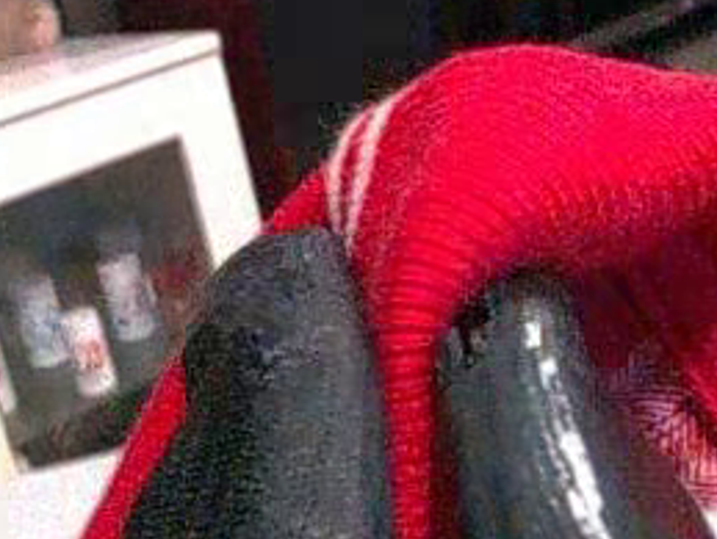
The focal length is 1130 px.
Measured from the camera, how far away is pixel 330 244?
0.081 metres

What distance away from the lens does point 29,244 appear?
3.290 feet

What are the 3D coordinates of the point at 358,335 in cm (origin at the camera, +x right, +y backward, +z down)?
(0.0, -7.3, 0.4)

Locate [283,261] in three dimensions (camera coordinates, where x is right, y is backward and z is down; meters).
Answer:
(-0.005, -0.079, -0.001)

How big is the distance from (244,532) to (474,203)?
0.028 metres

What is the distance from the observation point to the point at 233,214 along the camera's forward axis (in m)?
1.076

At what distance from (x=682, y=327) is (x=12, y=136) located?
895 millimetres

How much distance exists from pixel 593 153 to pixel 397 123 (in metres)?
0.017

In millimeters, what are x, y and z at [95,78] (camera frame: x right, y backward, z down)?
(-234, -974, -170)

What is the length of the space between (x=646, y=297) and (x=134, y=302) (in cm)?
104.0

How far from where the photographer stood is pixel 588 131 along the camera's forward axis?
0.283 feet

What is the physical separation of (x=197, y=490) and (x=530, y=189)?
3.1 cm

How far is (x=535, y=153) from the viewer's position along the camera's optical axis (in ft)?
0.270

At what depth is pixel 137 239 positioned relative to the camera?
1083 millimetres

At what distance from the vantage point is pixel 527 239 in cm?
7.8

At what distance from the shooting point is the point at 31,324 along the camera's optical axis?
1.040m

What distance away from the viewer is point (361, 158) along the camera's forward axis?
0.093 m

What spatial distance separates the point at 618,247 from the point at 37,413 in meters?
1.021
